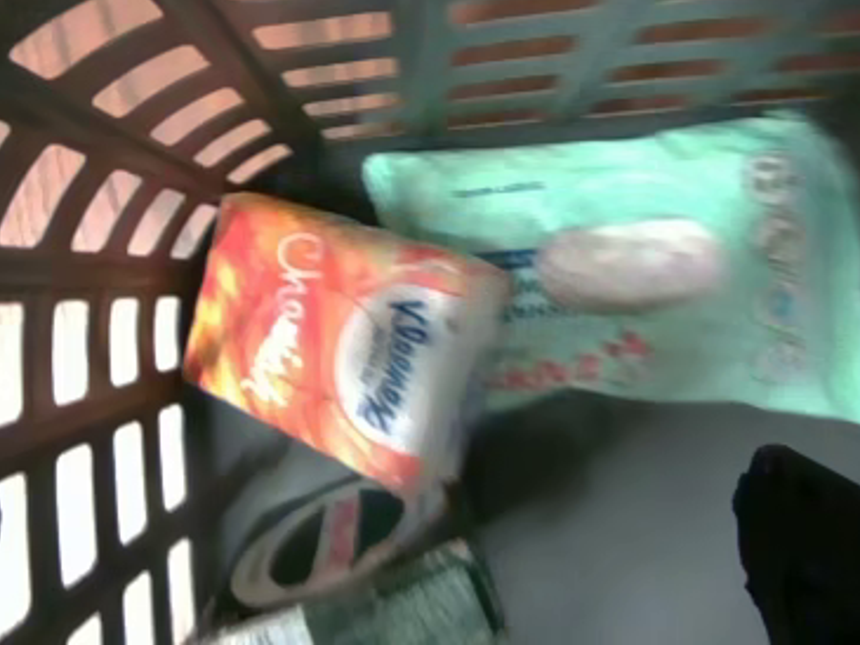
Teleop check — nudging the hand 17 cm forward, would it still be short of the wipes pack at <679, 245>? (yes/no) no
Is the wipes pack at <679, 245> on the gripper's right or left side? right
